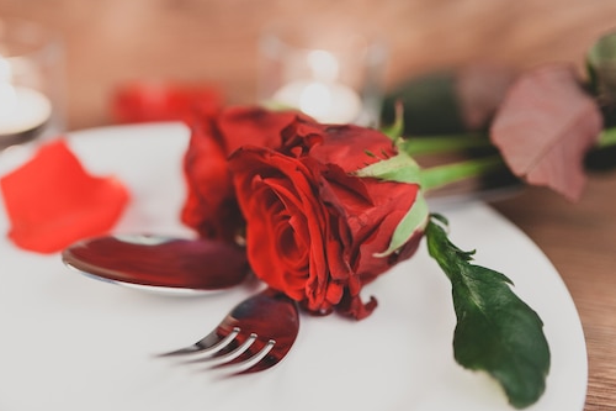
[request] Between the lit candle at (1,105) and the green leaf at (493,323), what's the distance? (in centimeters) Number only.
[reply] 24.6
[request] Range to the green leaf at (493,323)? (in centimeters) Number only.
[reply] 33.6
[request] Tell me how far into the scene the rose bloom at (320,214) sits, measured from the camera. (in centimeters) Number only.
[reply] 34.8
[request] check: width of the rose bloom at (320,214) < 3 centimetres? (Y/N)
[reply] N
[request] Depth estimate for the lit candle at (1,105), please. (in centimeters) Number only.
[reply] 49.3
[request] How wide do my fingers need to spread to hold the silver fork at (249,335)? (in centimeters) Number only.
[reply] 2.2
